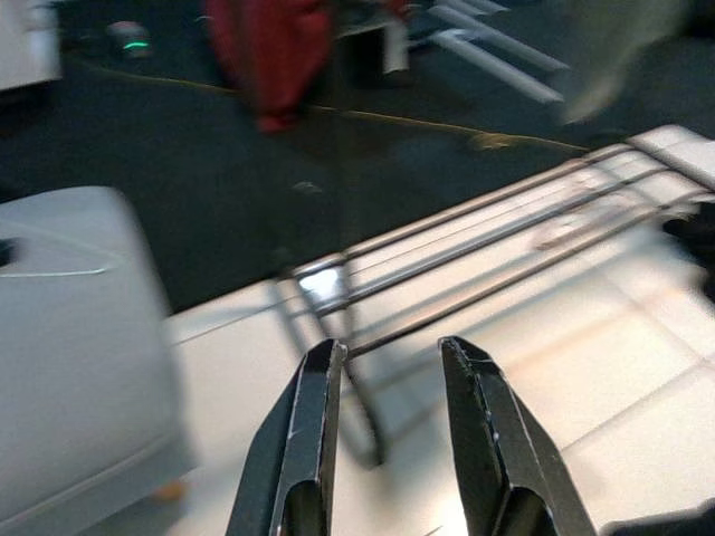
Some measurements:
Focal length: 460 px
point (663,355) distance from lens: 37 inches.
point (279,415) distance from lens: 3 inches.
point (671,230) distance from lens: 44 inches.
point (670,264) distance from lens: 43 inches.
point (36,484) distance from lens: 19 inches.
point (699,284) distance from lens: 41 inches.
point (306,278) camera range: 42 inches.
